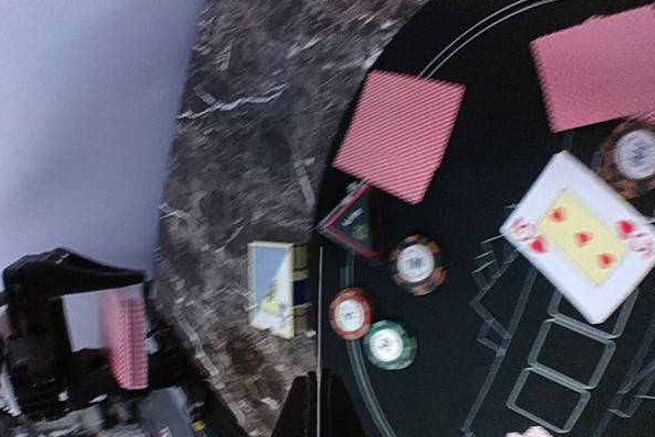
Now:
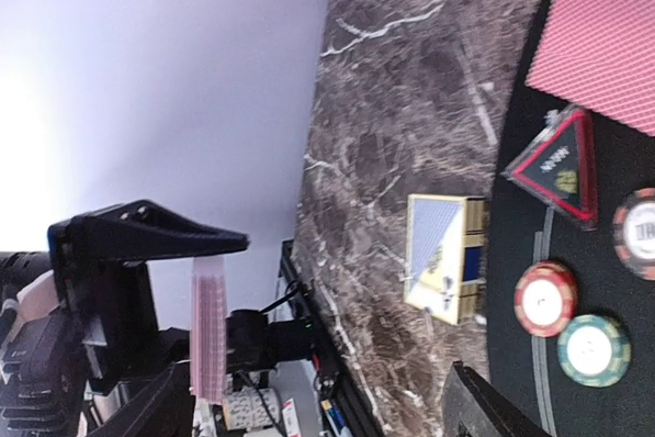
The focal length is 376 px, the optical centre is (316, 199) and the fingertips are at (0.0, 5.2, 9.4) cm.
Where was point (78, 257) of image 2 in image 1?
[30, 293]
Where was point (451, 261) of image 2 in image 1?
[284, 291]
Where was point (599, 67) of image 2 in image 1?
[384, 155]
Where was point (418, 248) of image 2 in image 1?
[259, 283]
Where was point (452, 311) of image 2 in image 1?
[288, 328]
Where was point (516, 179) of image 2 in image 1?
[324, 232]
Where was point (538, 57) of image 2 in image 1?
[343, 145]
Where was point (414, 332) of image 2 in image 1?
[261, 350]
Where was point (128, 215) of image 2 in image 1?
[63, 260]
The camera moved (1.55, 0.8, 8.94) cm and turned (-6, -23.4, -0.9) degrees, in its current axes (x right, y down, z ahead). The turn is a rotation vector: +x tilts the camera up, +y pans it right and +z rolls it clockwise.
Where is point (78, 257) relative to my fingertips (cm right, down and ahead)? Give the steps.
Match in image 1: (30, 293)
Lens distortion: too large to triangulate
Depth ≈ 15.8 cm
Right of the camera ≈ -11.7 cm
Down from the camera ≈ 2.8 cm
From the fingertips = (right, down, depth) − fingertips = (-11.7, 2.8, 15.8) − (0.0, 5.2, 9.4) = (-11.7, -2.4, 6.4) cm
Between the fingers? no
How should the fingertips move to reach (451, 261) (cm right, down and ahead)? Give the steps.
Match in image 1: (284, 291)
Lens distortion: too large to triangulate
Depth ≈ 24.9 cm
Right of the camera ≈ 9.4 cm
Down from the camera ≈ 4.3 cm
From the fingertips = (right, down, depth) − fingertips = (9.4, 4.3, 24.9) − (0.0, 5.2, 9.4) = (9.4, -0.9, 15.5) cm
Between the fingers? no
